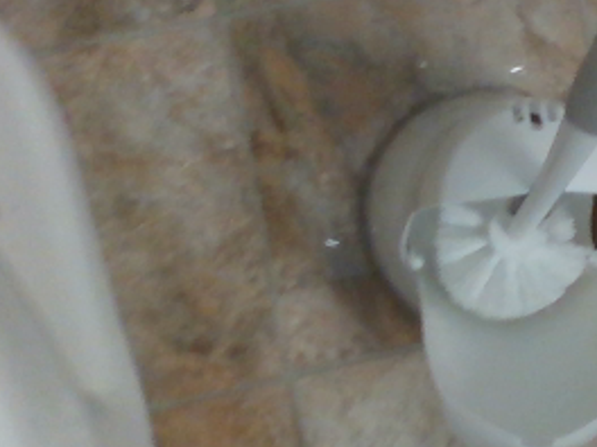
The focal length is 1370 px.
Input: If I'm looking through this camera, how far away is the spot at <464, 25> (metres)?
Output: About 0.755 m from the camera.
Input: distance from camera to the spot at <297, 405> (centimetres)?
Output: It's roughly 75.5 cm from the lens.
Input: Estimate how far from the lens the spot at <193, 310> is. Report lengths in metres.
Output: Approximately 0.755 m.
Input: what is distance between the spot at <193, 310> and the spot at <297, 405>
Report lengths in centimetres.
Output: I'd say 7.7 cm.
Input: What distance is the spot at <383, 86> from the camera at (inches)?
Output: It's about 29.7 in away.
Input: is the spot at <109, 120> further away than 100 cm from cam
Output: nope
